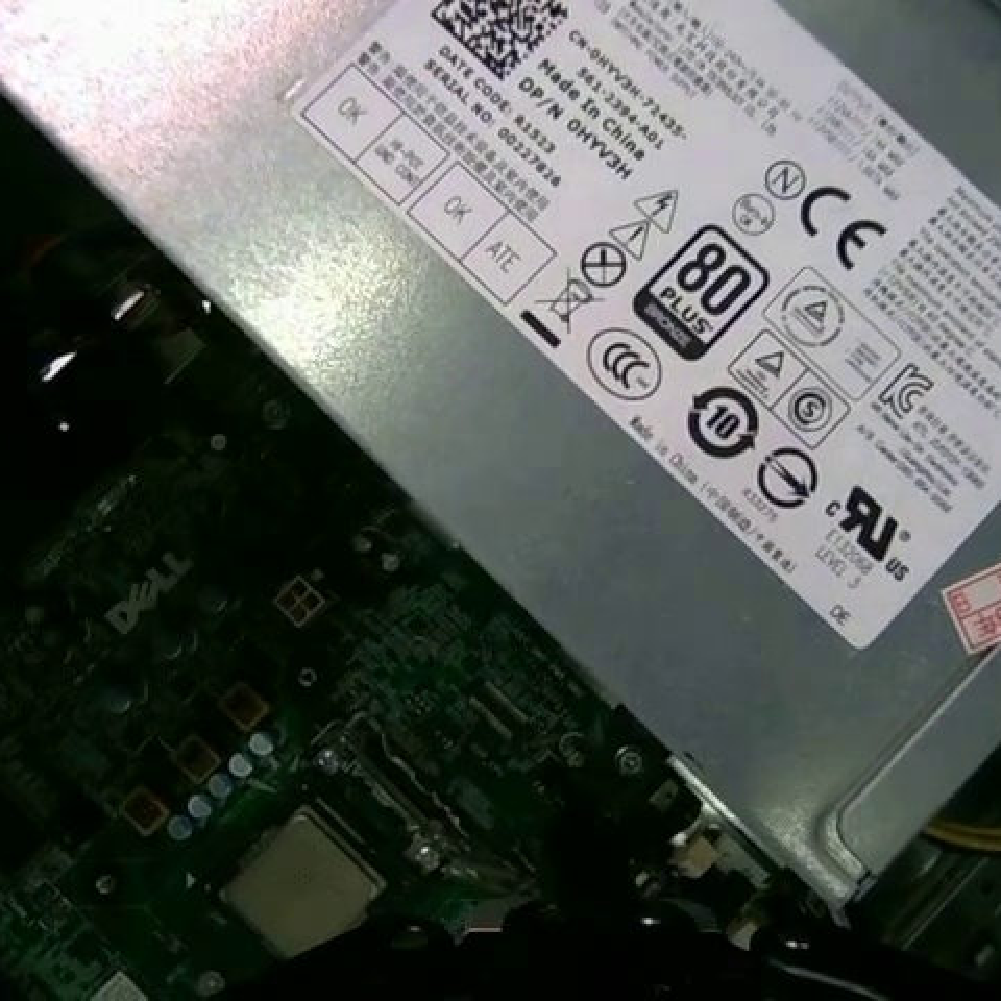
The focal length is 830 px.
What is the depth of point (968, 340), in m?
0.083
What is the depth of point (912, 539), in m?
0.081
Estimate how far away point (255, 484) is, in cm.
22.2
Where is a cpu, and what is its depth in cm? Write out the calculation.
Location: (301, 883)
Endpoints: (250, 927), (353, 846)
Size in the image = √((353 - 250)² + (927 - 846)²) = 131 px
Real size ≈ 3.4 cm
Depth = focal length · real size / size in the image = 830 · 3.4 / 131 = 21.5 cm
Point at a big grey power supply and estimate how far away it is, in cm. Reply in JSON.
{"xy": [737, 355], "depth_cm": 8.2}
